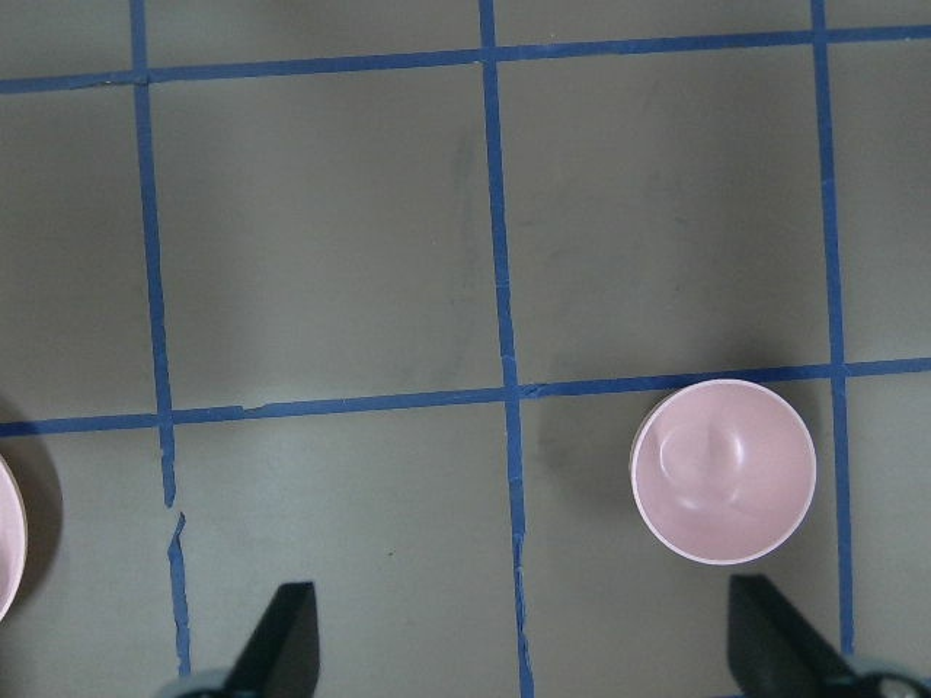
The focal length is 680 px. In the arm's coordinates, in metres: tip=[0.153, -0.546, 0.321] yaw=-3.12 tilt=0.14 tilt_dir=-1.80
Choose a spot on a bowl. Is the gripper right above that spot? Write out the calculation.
Bowl: pixel (722, 454)
Spot straight below the gripper: (475, 445)
Offset right in the picture: about 0.174 m
Offset up in the picture: about -0.010 m
Picture right, in the arm's axes = (cos(yaw), sin(yaw)) = (cos(-3.12), sin(-3.12)) = (-1.000, -0.022)
Picture up, in the arm's axes = (-sin(yaw), cos(yaw)) = (0.022, -1.000)
Move = offset right * picture right + offset up * picture up = 0.174 * (-1.000, -0.022) + (-0.010) * (0.022, -1.000) = (-0.174, 0.006) m
Goal = tip + move = (0.153, -0.546) + (-0.174, 0.006) = (-0.021, -0.540) m
Distance to move = sqrt((-0.174)^2 + 0.006^2) = 0.174 m
Lined up (within 0.02 m)? 0.174 >= 0.02, so no
